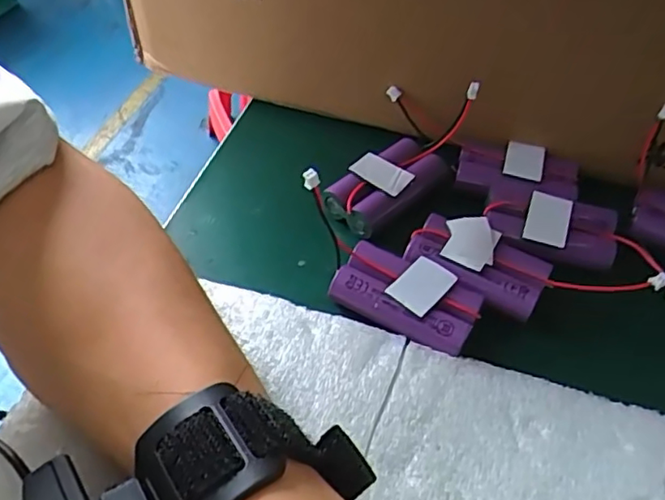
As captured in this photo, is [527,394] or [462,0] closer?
[527,394]

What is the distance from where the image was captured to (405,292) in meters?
0.277

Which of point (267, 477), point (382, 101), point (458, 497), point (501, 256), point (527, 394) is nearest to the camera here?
point (267, 477)

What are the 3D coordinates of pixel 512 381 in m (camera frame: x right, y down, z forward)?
(0.077, 0.056, 0.262)

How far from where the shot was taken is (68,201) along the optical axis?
23.4 cm

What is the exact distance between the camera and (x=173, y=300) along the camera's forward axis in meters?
0.217

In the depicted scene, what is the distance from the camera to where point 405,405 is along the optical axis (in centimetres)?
24.8

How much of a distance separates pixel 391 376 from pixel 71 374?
124mm

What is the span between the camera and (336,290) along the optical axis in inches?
11.22

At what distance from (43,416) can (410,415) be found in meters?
0.144

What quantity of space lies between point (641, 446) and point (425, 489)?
91mm

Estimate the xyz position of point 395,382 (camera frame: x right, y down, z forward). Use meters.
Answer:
(0.026, 0.055, 0.256)

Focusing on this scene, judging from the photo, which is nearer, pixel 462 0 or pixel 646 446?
pixel 646 446

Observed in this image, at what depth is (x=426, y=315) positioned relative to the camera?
0.272 m

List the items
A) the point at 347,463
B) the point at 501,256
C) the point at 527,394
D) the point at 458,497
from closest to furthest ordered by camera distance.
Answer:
1. the point at 347,463
2. the point at 458,497
3. the point at 527,394
4. the point at 501,256

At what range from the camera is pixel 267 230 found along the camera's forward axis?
32.5cm

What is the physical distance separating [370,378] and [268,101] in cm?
20.8

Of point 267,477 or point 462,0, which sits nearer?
point 267,477

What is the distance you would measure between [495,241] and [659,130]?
0.357 feet

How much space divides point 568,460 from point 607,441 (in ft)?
0.066

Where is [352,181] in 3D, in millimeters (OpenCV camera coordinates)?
(11, -37, 327)

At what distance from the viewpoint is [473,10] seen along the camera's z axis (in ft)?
1.019

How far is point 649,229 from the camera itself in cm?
31.9
